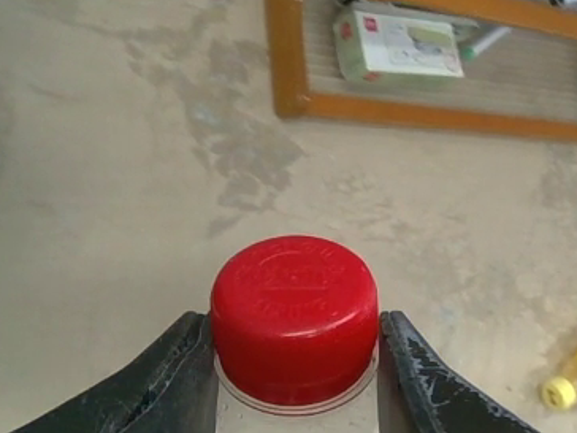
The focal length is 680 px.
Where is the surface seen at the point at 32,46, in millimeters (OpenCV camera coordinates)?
(-178, -119, 489)

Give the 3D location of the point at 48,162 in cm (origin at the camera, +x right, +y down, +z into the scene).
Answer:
(-16.4, -3.7, 48.0)

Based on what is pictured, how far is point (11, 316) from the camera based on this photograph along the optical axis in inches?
17.75

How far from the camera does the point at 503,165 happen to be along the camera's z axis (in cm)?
70.1

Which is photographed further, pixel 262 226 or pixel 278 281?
pixel 262 226

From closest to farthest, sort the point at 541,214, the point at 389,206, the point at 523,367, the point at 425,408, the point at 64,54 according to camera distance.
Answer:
the point at 425,408
the point at 64,54
the point at 389,206
the point at 523,367
the point at 541,214

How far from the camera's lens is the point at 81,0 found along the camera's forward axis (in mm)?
512

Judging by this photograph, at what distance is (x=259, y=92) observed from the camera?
1.878ft

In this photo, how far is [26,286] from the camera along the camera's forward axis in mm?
458

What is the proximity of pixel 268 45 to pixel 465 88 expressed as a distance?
21.7cm

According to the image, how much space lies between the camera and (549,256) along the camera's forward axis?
71.2cm

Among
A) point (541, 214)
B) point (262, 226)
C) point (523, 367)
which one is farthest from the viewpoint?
point (541, 214)

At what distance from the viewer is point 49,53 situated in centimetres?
49.3

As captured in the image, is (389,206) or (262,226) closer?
(262,226)

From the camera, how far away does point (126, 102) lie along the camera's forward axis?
0.514m

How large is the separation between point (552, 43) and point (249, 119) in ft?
1.314

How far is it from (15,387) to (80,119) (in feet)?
0.611

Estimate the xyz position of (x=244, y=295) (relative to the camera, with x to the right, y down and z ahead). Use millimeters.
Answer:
(-7, 14, 123)

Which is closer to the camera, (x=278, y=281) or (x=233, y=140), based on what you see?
(x=278, y=281)

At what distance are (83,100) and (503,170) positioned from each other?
0.424m

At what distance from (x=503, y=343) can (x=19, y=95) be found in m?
0.480

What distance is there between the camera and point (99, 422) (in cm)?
8.6
